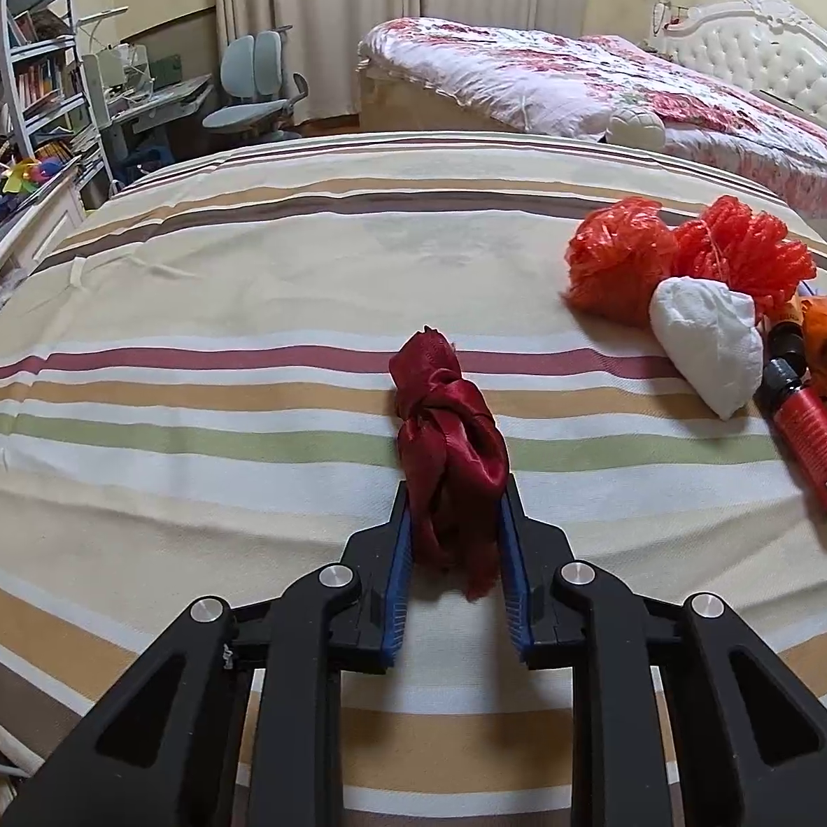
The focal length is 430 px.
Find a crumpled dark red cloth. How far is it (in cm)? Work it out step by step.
Pixel: (450, 450)
Edge pixels: (403, 471), (507, 454)
Size in the image = √((507 - 403)² + (471 - 454)²) = 105 px
True size ≈ 2.7 cm
Depth = focal length · true size / size in the image = 430 · 2.7 / 105 = 11.1 cm
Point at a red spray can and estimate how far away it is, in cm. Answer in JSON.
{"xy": [814, 436], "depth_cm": 12.3}
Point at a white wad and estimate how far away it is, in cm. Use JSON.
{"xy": [709, 338], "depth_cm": 13.5}
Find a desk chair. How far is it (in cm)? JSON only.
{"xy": [254, 86], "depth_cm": 168.6}
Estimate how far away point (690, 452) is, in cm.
13.8
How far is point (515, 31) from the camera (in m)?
1.584
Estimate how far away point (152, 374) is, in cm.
15.6
